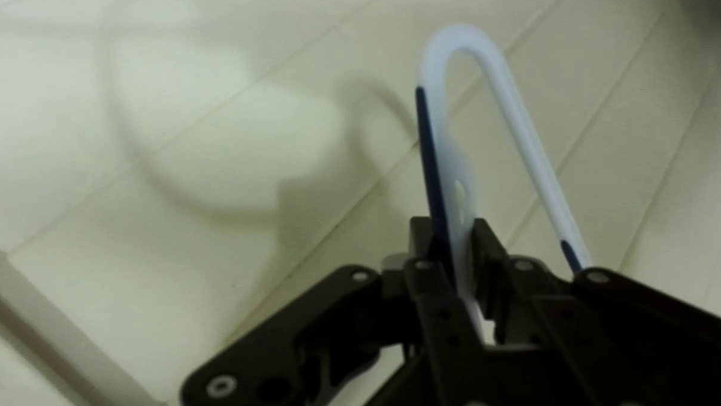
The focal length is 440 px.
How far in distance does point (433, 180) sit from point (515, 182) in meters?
0.16

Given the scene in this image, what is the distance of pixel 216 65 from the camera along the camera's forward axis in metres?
0.22

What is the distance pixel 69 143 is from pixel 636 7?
0.47m

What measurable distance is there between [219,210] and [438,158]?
0.345 ft

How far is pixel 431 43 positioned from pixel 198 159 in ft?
0.54

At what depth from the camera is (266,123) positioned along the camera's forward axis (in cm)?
22.5

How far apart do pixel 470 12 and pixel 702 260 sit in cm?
28.3

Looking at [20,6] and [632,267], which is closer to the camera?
[20,6]

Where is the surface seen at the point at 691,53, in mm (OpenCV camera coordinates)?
(333, -150, 437)

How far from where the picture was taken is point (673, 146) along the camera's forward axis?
386 mm

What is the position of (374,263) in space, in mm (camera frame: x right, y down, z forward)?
(7, 32, 232)

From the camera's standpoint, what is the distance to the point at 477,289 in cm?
14.6

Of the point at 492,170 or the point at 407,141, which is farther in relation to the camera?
the point at 492,170

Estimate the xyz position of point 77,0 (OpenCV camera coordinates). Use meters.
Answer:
(-0.128, -0.092, 0.200)

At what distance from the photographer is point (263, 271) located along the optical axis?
0.20 m

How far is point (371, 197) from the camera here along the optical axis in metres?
0.24

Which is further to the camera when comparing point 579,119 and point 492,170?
point 579,119

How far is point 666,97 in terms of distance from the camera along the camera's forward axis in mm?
399

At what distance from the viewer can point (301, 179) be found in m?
0.23

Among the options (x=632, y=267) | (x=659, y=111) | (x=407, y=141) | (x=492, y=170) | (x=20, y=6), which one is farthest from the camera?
(x=659, y=111)

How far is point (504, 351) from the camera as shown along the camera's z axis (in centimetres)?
9.5

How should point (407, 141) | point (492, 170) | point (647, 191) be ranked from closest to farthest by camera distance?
point (407, 141), point (492, 170), point (647, 191)

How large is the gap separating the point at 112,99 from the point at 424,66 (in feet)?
0.57
